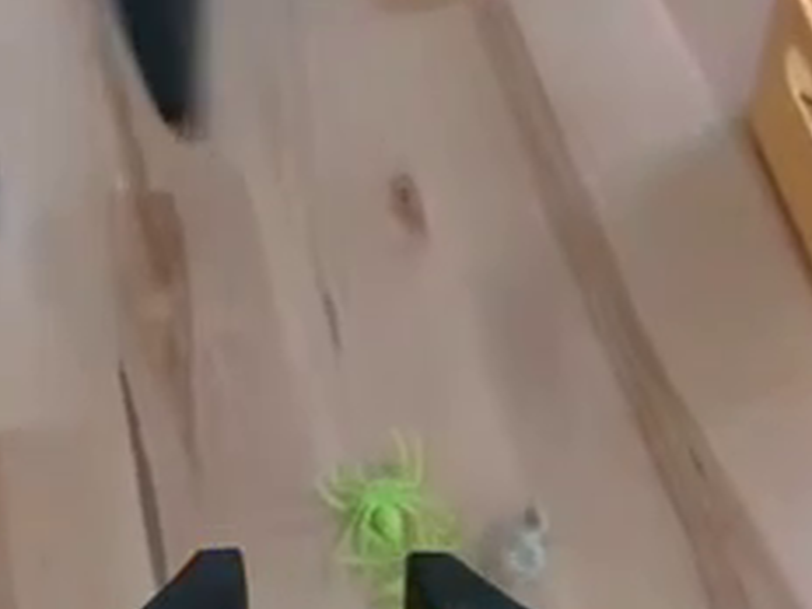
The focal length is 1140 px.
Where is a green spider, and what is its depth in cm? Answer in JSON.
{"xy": [397, 519], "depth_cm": 26.7}
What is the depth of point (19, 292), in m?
0.31
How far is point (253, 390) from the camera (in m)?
0.29
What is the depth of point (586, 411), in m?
0.28
